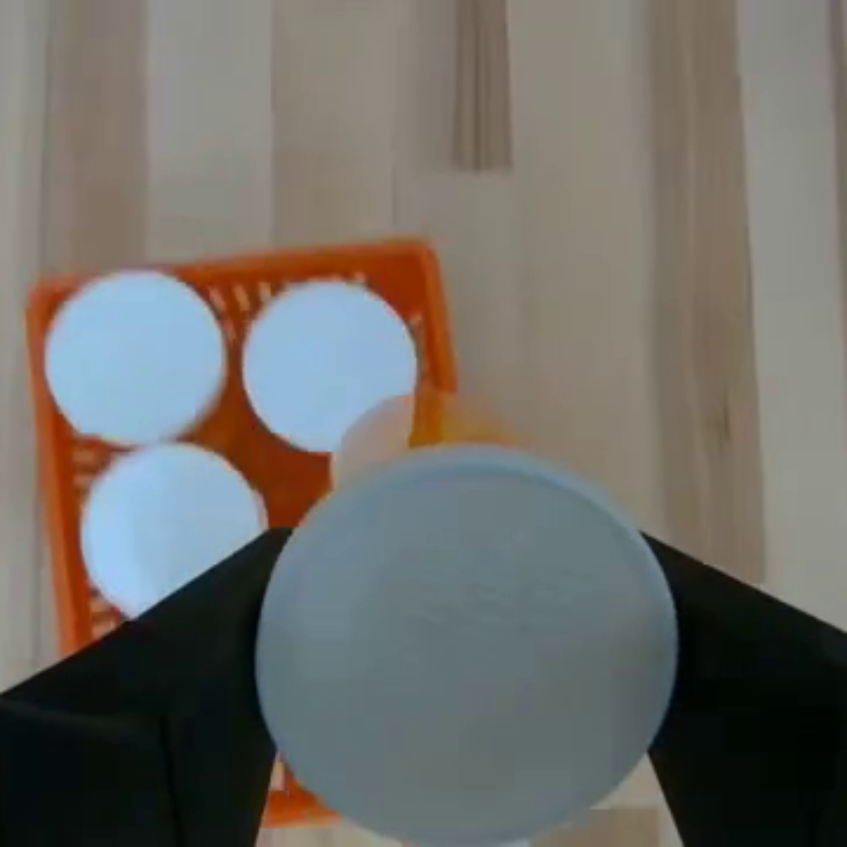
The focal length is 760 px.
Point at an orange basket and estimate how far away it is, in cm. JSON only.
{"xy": [391, 267], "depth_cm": 21.4}
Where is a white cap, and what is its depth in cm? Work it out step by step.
Position in the image: (469, 619)
Edge pixels: (257, 645), (676, 645)
Size in the image = 676 - 257 = 419 px
True size ≈ 4.5 cm
Distance from the camera = focal length * true size / size in the image = 760 * 4.5 / 419 = 8.2 cm
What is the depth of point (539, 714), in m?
0.082
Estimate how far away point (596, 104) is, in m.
0.285
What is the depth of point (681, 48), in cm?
29.0
